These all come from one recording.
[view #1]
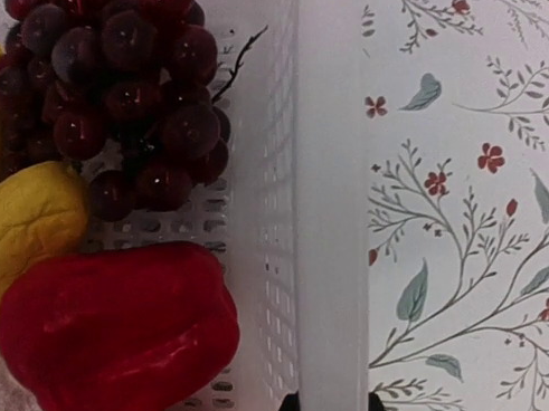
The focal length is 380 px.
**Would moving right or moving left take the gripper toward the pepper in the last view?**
Left.

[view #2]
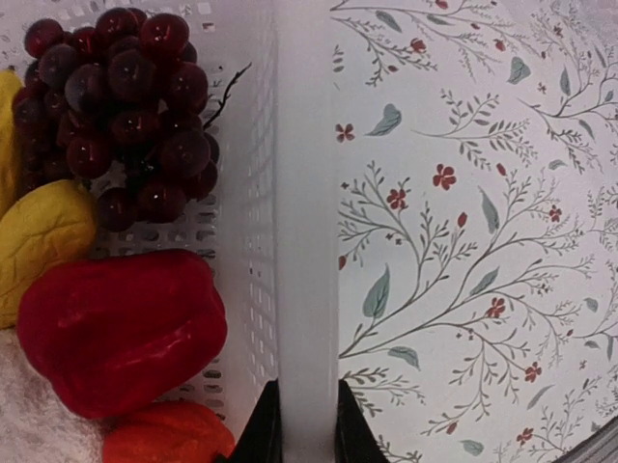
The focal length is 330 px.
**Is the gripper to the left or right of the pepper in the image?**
Right.

